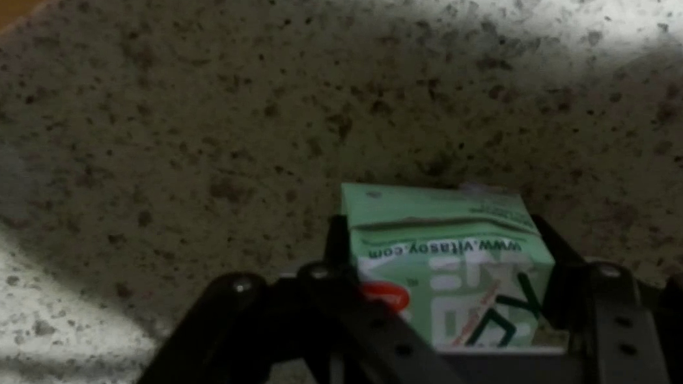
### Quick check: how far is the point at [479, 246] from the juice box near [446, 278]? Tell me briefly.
Approximately 1.3 centimeters.

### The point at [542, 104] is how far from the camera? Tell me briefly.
Depth: 15.8 centimeters.

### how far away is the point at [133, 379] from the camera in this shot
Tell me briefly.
It's 23.1 centimeters away.

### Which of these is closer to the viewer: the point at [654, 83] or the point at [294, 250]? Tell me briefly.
The point at [654, 83] is closer.

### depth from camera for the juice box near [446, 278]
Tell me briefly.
It's roughly 13.5 centimeters from the lens.

